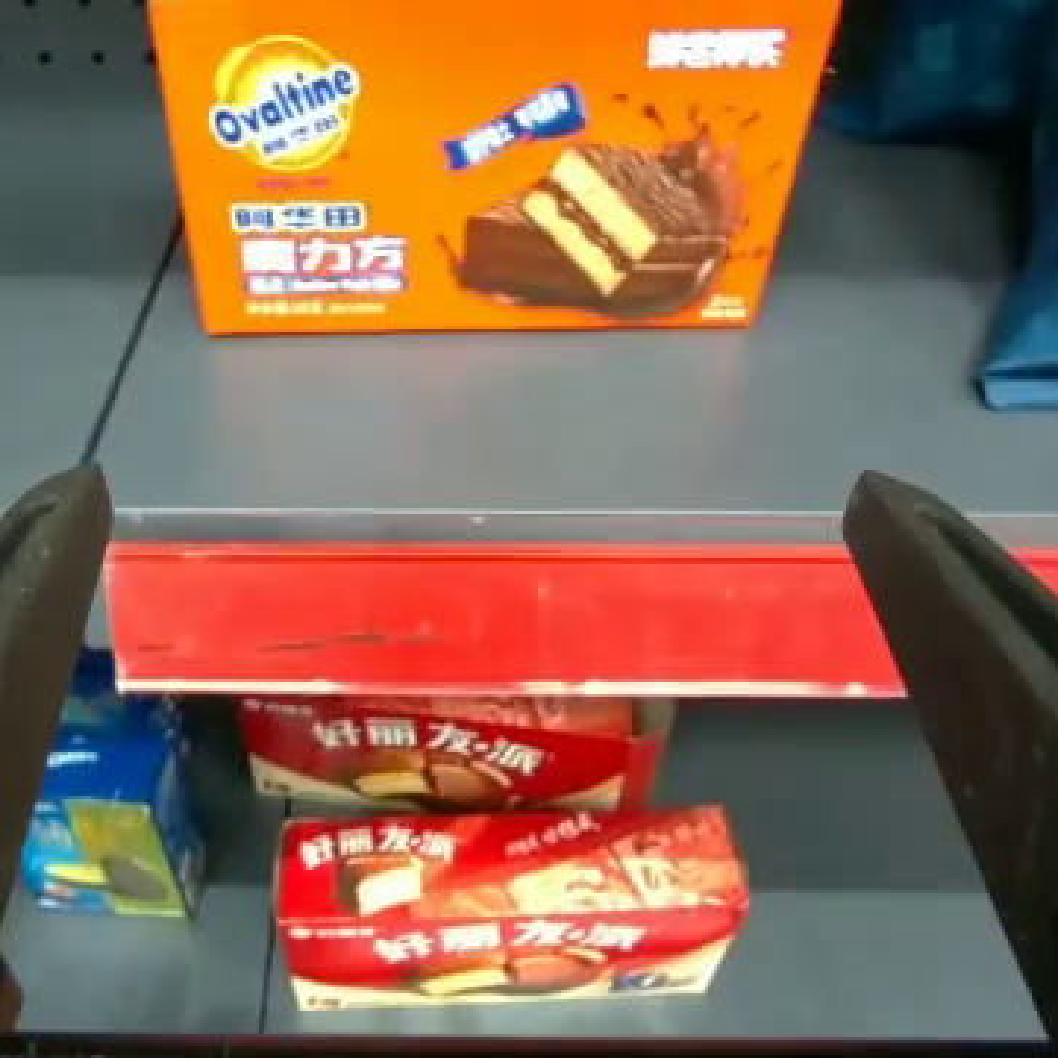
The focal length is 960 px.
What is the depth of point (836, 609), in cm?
25.3
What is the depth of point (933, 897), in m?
0.650
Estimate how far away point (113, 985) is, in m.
0.593
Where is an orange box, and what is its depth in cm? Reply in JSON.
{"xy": [495, 163], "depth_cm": 27.5}
